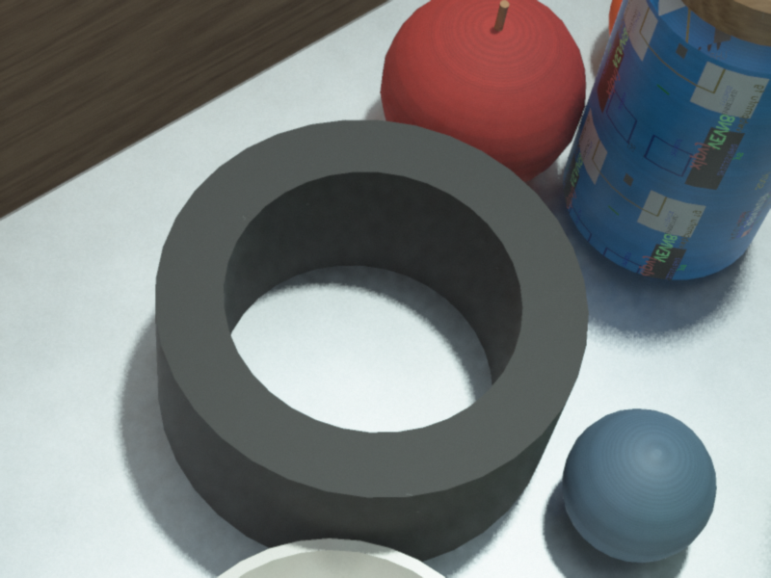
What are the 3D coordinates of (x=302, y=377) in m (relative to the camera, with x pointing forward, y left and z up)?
(0.450, 0.023, -0.024)

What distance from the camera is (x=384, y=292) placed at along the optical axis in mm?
467

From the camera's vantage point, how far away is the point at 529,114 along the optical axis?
1.468 ft

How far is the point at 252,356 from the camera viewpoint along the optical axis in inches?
17.78

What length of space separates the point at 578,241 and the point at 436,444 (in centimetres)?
11.5

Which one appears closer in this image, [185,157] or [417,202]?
[417,202]

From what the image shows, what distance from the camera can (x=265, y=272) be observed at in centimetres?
45.1

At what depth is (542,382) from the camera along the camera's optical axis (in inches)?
15.83

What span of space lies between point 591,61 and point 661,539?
6.92 inches

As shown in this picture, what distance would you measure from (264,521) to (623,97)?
14.4 cm

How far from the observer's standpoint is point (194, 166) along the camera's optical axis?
48.2 cm

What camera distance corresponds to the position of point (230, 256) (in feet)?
1.352

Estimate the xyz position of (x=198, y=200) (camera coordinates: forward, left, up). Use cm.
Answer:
(41.9, 4.8, 2.3)

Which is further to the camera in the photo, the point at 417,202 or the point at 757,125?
the point at 417,202

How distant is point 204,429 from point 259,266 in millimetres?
67

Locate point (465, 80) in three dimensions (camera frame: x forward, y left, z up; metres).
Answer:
(0.444, -0.022, 0.057)

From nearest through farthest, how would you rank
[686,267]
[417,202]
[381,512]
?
[381,512]
[417,202]
[686,267]

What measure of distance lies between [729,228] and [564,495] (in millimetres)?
91

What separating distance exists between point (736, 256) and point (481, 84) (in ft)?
0.311

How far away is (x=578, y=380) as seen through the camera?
45.9 cm

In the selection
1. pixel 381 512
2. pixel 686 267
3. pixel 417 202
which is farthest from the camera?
pixel 686 267

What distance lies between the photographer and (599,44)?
0.522 m

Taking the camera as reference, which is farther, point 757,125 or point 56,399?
point 56,399
